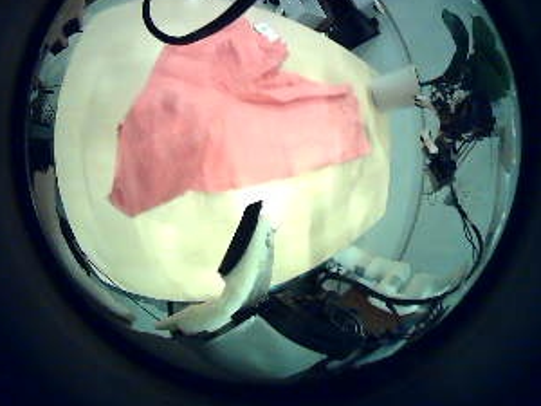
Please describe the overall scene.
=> A fisheye view shows a piece of pink fabric lying on a pale yellowish surface. Part of a light-coloured gripper with a black tip extends from the bottom, and a dark curved object is visible at the top. Assorted equipment and cables surround the surface.
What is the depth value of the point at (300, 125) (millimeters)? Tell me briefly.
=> Its depth is about 243mm.
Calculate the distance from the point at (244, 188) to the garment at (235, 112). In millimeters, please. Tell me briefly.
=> Around 138mm.
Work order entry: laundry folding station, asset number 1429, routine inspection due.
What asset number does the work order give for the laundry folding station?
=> The asset number given is 1429.
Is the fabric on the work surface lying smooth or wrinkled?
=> Somewhat wrinkled
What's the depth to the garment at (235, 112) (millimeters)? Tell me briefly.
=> The depth is 175mm.
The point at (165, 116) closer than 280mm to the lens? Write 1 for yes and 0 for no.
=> 1
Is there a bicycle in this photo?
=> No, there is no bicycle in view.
